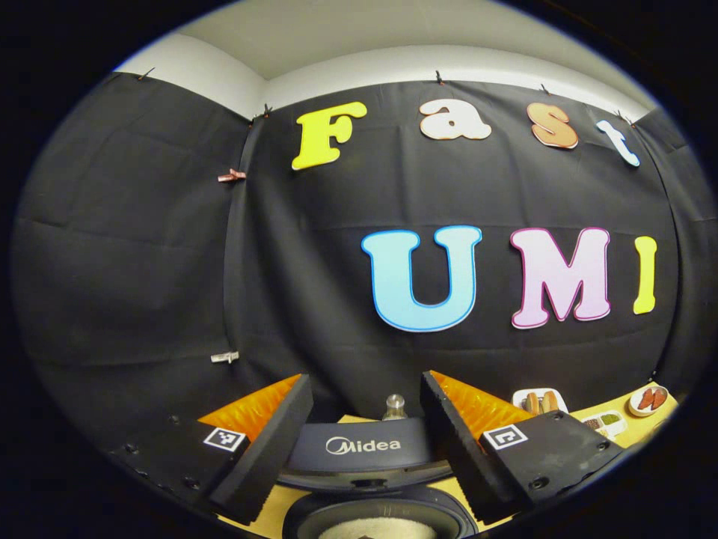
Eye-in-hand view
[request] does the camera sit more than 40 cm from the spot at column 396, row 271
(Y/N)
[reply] Y
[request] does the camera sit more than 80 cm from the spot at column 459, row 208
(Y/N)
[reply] N
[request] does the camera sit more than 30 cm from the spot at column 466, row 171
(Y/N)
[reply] Y
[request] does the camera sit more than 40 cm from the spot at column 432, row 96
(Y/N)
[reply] Y
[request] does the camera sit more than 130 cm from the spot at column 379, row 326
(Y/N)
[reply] N
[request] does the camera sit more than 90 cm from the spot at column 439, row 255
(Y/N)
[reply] N
